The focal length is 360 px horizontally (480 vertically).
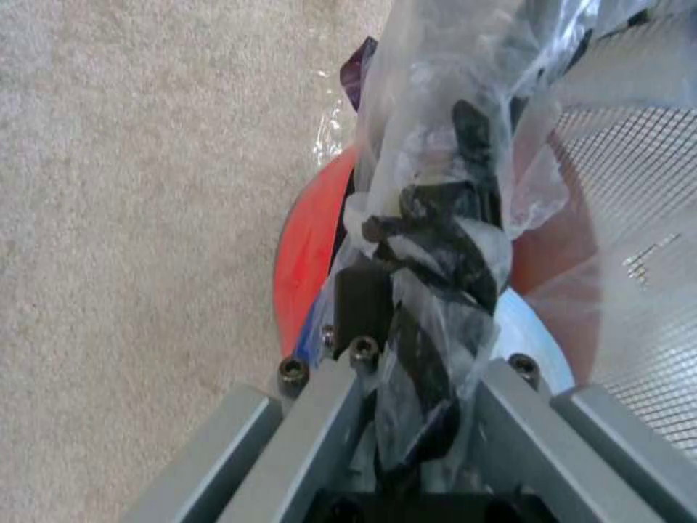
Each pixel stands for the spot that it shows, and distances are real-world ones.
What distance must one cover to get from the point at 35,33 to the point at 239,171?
217mm

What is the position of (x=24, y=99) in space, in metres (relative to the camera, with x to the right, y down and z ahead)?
(-0.311, -0.117, 0.339)

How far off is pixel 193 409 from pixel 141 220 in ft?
0.50

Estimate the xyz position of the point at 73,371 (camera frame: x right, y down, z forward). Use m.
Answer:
(-0.250, 0.076, 0.322)

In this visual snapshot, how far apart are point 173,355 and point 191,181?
138 millimetres

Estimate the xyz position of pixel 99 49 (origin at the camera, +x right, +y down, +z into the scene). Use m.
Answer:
(-0.259, -0.166, 0.369)

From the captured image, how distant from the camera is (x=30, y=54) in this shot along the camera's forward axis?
0.35m

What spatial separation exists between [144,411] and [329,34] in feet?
1.30

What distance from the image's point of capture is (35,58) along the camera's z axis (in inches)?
13.71

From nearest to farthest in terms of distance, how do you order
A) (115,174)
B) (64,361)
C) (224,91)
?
(64,361), (115,174), (224,91)

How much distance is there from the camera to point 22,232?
0.32 meters

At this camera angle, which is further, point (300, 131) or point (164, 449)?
point (300, 131)

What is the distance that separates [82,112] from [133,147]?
0.05 meters

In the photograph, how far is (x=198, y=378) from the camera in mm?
358

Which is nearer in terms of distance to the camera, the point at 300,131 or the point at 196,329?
the point at 196,329

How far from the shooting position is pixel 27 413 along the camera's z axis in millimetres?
307

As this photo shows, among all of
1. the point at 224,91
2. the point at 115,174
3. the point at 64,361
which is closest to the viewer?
the point at 64,361

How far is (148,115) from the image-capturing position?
376 millimetres

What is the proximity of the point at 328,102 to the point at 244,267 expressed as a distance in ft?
0.63

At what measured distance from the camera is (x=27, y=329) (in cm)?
31.5

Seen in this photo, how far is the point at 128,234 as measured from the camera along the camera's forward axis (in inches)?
13.91

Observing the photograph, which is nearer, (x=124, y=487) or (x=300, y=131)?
(x=124, y=487)

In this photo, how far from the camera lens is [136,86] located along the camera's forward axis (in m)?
0.38
